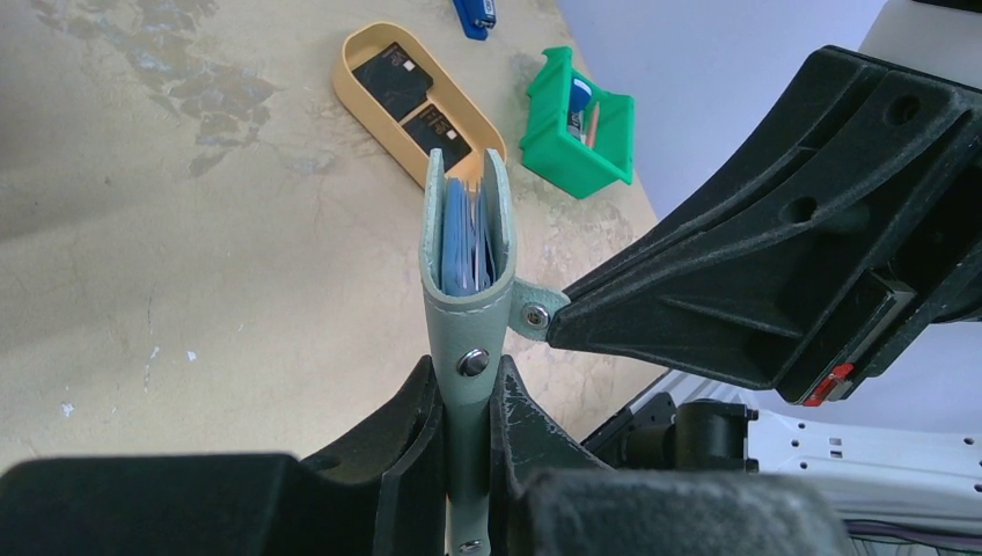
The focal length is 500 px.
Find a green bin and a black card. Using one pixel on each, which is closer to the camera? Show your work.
Green bin: at (581, 168), depth ~ 58.5 cm
Black card: at (394, 78), depth ~ 49.4 cm
Depths: 49.4 < 58.5
Closer to the camera: black card
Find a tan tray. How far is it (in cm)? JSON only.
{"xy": [366, 43], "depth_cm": 48.1}
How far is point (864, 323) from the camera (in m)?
0.145
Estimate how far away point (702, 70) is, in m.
0.667
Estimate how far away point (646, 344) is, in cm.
16.7
